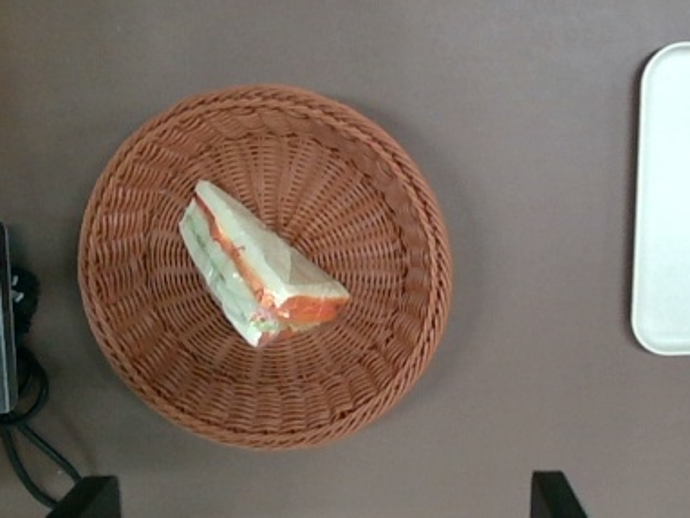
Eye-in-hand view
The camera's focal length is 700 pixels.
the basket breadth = 29.3 centimetres
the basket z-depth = 53.3 centimetres
